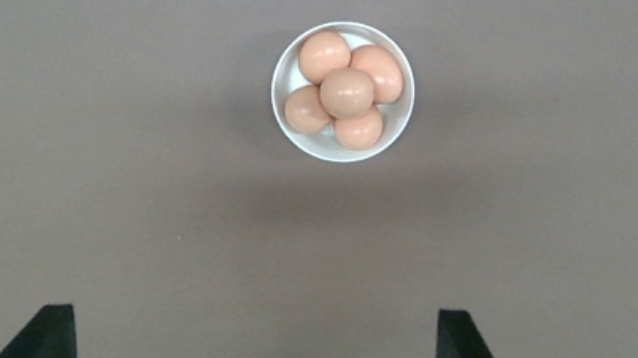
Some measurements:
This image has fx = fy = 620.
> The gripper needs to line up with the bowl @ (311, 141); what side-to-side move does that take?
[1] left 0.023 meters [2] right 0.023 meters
2
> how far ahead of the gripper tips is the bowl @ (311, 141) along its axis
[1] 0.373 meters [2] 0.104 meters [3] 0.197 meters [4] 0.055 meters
1
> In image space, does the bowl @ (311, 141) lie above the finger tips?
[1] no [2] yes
2
